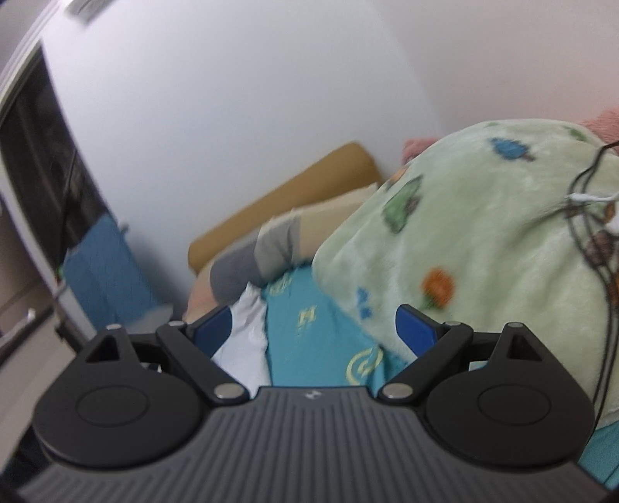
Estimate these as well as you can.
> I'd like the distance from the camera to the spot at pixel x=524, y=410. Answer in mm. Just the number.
40
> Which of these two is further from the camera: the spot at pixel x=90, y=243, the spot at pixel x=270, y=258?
spot at pixel x=90, y=243
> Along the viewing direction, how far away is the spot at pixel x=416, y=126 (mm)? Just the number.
1093
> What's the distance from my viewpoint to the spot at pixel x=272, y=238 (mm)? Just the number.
817
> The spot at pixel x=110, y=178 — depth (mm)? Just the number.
1139
